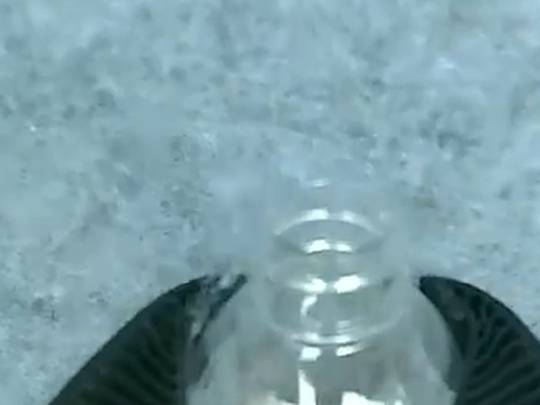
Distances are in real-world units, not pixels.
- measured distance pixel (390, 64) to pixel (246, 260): 44 mm
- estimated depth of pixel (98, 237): 129 mm
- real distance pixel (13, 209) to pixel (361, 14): 71 mm
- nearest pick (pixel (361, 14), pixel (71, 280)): pixel (361, 14)
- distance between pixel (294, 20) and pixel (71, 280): 67 mm
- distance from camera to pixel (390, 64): 102 mm
